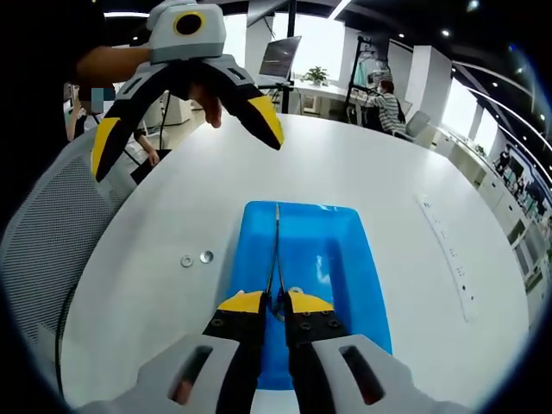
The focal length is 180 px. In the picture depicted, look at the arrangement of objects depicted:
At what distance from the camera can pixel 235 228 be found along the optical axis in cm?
22.9

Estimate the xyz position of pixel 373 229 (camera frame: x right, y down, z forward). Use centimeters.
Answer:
(14.4, 2.8, 24.4)

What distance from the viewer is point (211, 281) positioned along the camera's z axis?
174 millimetres

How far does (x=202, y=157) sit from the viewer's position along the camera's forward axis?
1.176 feet

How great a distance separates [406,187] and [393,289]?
0.897 feet

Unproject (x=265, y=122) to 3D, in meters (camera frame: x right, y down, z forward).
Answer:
(-0.009, -0.068, 0.129)

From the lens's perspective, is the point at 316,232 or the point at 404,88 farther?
the point at 404,88

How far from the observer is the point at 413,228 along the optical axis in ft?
0.819

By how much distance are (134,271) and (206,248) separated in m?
0.102

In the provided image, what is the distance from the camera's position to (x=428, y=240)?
0.232 metres

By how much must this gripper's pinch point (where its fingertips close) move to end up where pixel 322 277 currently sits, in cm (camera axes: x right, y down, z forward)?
(4.5, 1.1, 6.0)

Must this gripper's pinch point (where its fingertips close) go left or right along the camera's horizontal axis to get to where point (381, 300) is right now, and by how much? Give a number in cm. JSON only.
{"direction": "right", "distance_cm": 8.0}

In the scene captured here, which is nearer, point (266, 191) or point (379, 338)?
point (379, 338)

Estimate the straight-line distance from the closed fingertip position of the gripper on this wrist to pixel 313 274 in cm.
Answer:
7.2

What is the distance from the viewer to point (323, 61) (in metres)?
2.813

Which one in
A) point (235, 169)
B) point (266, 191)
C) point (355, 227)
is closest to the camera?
point (355, 227)

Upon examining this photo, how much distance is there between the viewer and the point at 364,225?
249 mm

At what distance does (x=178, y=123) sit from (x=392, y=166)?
3506 mm

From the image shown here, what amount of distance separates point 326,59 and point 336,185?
4.121m

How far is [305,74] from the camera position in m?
2.420

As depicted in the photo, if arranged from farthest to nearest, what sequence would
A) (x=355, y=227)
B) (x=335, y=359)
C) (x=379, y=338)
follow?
(x=355, y=227) > (x=379, y=338) > (x=335, y=359)

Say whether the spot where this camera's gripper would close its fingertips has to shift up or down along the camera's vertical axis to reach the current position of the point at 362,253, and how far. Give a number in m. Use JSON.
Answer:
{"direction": "up", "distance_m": 0.020}

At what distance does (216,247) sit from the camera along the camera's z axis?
205mm

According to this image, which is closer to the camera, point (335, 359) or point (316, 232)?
point (335, 359)

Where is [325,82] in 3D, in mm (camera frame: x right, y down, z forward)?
(816, -2170, 2443)

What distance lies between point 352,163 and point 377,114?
1.996 metres

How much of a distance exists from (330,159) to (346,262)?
0.267m
